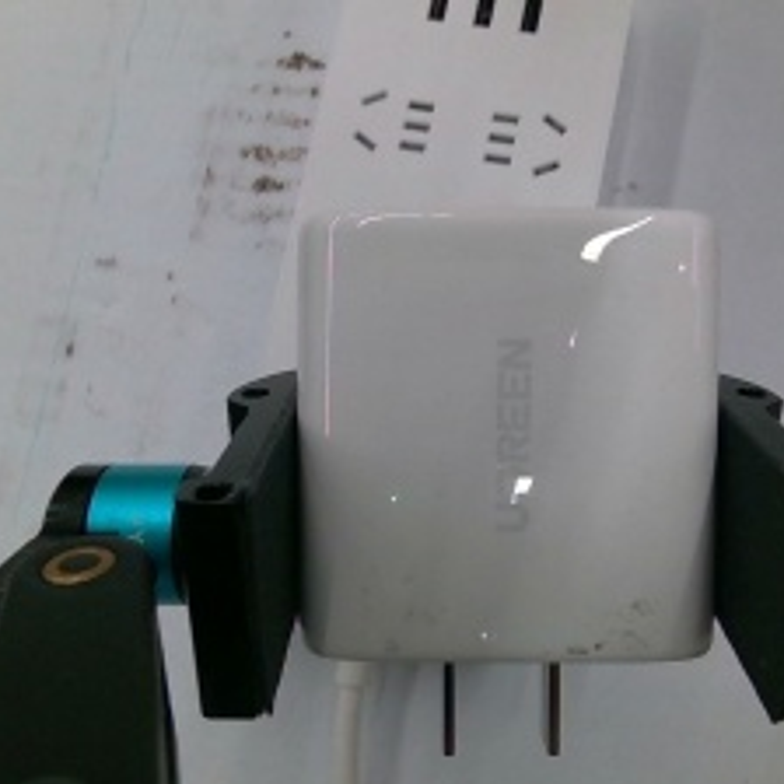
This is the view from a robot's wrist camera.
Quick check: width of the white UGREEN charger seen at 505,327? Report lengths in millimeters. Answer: The physical width of the white UGREEN charger seen at 505,327 comes out to 42 mm.
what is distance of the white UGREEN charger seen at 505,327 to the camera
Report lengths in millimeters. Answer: The range from the camera to the white UGREEN charger seen at 505,327 is 75 mm.
